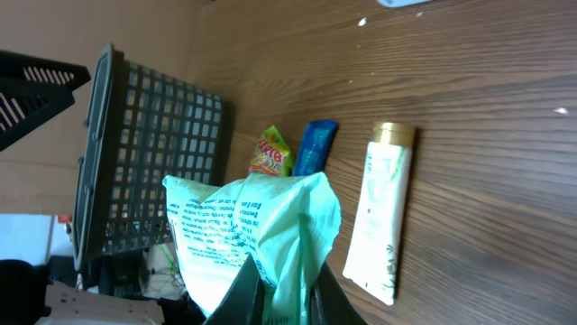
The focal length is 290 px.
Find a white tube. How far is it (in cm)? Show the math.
Pixel: (371, 258)
Endpoints: (367, 292), (388, 122)
Size in the image = √((388 − 367)² + (292 − 122)²) = 171 px
True size ≈ 21.1 cm
Depth = focal length × true size / size in the image = 290 × 21.1 / 171 = 35.8 cm
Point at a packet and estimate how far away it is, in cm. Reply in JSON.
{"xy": [273, 158], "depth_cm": 51.2}
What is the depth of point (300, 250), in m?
0.076
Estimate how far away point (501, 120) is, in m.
0.285
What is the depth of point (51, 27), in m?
0.777
